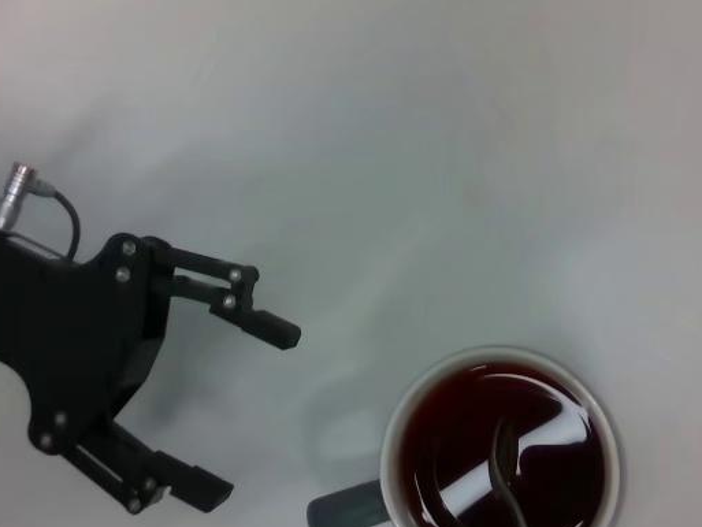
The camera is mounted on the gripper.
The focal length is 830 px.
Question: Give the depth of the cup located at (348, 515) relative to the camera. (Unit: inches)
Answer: 13.5 in

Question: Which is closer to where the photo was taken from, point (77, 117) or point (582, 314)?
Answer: point (582, 314)

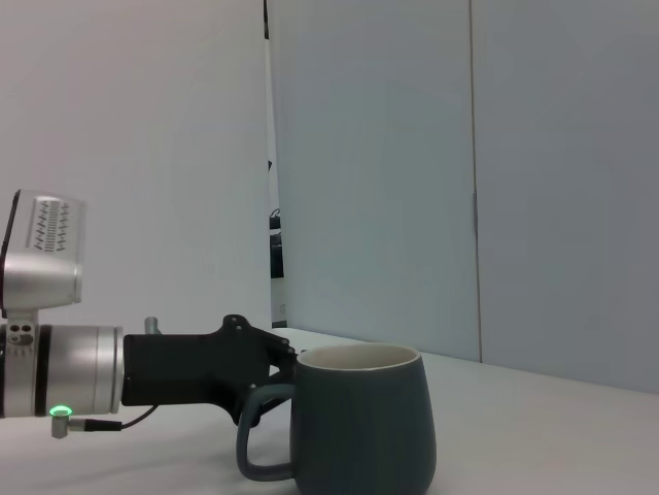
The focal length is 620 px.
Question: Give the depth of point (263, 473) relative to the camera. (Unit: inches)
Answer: 15.5 in

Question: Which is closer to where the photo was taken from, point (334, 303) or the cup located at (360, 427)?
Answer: the cup located at (360, 427)

